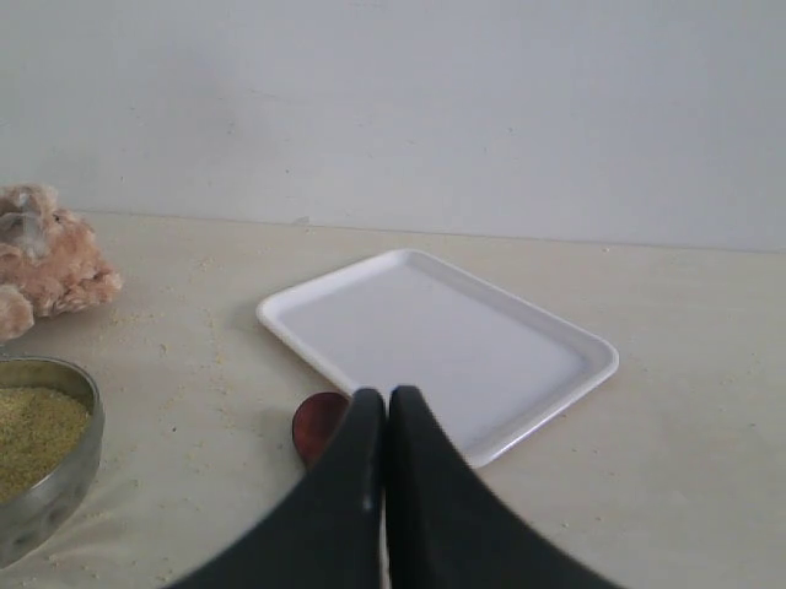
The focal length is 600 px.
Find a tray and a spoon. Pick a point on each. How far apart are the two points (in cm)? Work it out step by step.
Tray: at (399, 318), depth ≈ 53.1 cm
Spoon: at (317, 417), depth ≈ 39.2 cm
Offset across the image ≈ 7.7 cm
Depth offset = 53.1 − 39.2 = 13.9 cm
Straight-line distance = √(offset across the image² + depth offset²) = √(7.7² + 13.9²) = 15.9 cm
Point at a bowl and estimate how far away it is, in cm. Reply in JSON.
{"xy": [31, 515], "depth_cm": 29.8}
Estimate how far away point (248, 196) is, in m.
0.71
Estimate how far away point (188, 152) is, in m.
0.70
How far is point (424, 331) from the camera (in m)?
0.51
